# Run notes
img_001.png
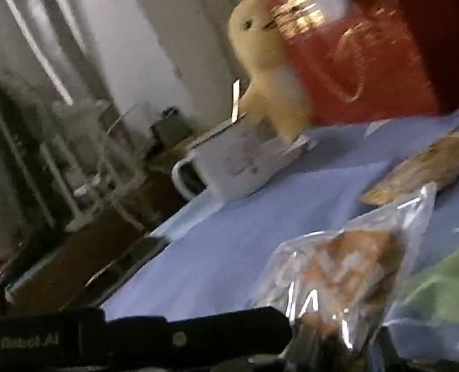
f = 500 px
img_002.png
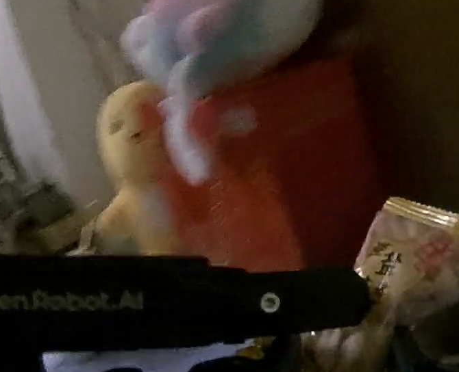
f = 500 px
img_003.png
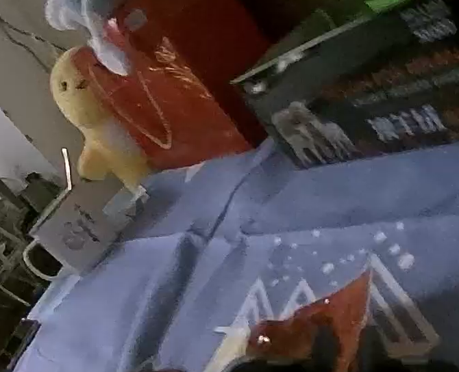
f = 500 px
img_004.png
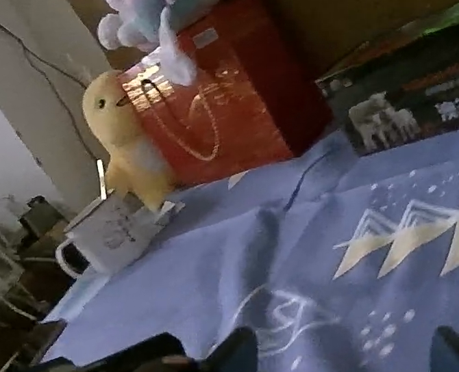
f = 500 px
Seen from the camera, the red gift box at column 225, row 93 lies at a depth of 58 cm.
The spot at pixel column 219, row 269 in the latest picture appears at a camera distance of 43 cm.
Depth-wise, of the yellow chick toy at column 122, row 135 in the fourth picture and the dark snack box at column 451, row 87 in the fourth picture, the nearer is the dark snack box.
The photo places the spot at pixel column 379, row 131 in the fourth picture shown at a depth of 42 cm.
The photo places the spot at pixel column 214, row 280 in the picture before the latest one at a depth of 32 cm.
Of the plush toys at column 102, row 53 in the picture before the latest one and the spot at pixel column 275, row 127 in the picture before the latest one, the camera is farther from the plush toys at column 102, row 53 in the picture before the latest one.
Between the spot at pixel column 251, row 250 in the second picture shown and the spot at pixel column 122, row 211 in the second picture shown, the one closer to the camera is the spot at pixel column 251, row 250 in the second picture shown.
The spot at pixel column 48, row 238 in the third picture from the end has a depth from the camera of 73 cm.
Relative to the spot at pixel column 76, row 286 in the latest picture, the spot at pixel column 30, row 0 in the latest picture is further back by 15 cm.
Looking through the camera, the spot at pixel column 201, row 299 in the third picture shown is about 31 cm away.
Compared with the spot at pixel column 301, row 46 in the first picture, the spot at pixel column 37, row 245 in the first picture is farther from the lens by 30 cm.
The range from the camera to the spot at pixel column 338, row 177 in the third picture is 31 cm.
